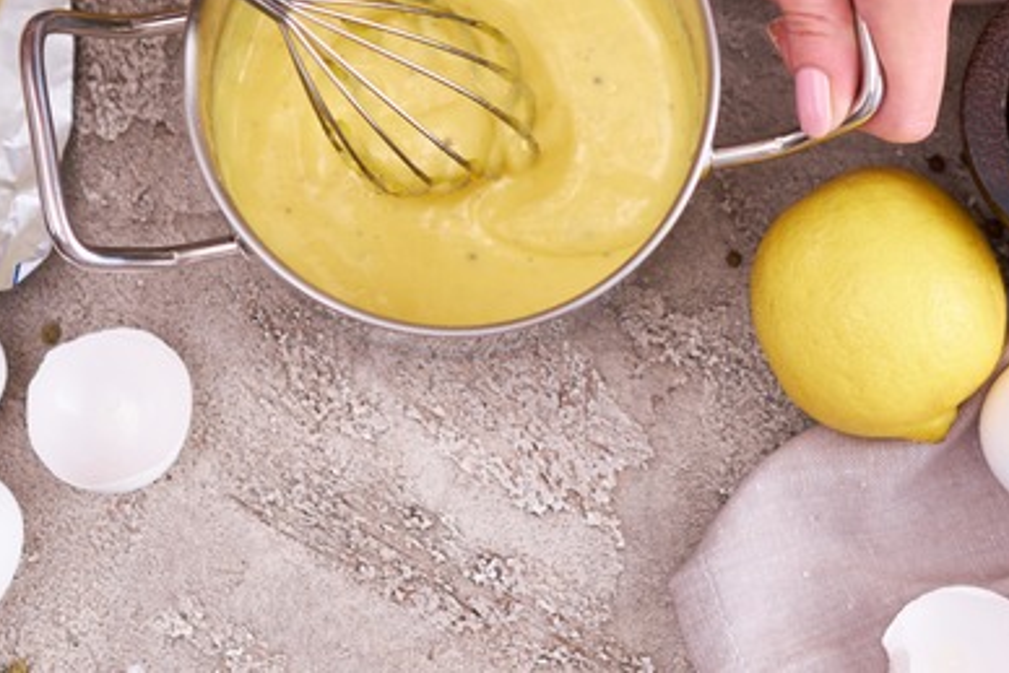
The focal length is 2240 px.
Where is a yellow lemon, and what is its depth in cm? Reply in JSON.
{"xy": [880, 305], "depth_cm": 52.3}
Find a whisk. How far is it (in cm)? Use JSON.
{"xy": [334, 37], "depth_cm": 52.4}
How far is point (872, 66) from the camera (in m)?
0.48
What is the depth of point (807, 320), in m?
0.53
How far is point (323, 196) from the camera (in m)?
0.53
